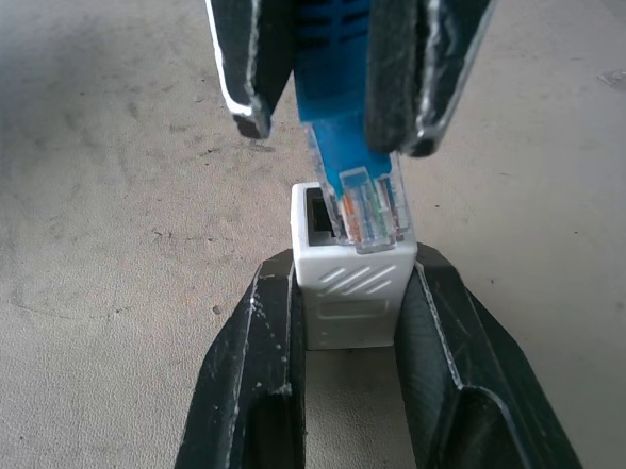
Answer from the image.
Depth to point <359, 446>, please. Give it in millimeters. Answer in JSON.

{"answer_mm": 82}

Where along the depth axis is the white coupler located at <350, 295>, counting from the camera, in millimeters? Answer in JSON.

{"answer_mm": 75}

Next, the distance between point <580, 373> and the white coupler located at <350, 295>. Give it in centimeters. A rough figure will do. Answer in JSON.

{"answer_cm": 6}

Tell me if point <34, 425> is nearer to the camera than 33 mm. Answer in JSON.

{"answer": false}

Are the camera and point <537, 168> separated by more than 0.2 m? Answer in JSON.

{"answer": false}

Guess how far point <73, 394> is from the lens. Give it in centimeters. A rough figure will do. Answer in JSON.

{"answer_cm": 8}

